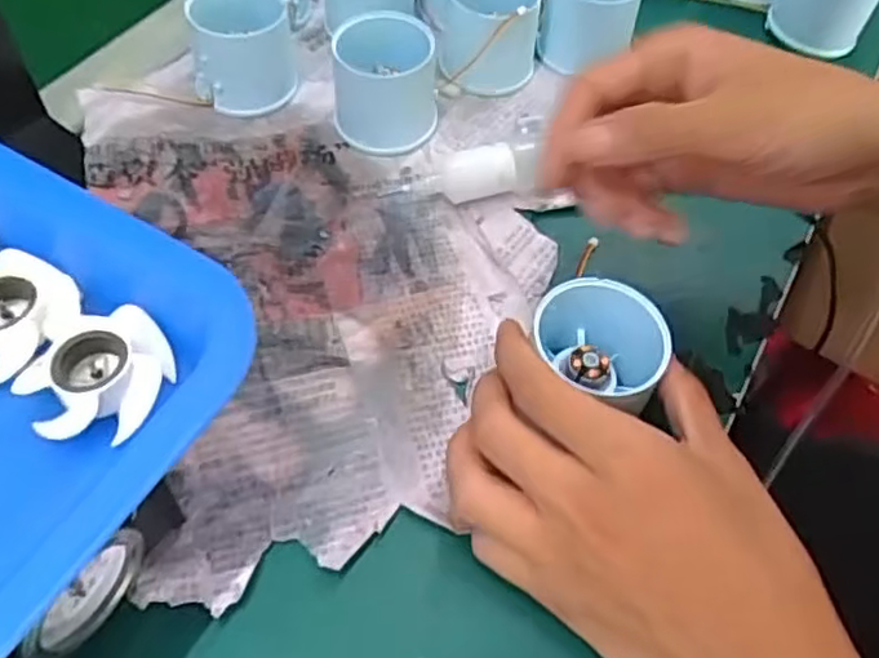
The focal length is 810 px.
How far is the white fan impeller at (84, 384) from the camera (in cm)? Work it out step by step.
Edges: (145, 311), (42, 438)
Physical size ≈ 5.1 cm
Apparent size = √((145 - 42)² + (438 - 311)²) = 164 px
Distance from the camera = focal length × physical size / apparent size = 810 × 5.1 / 164 = 25.2 cm
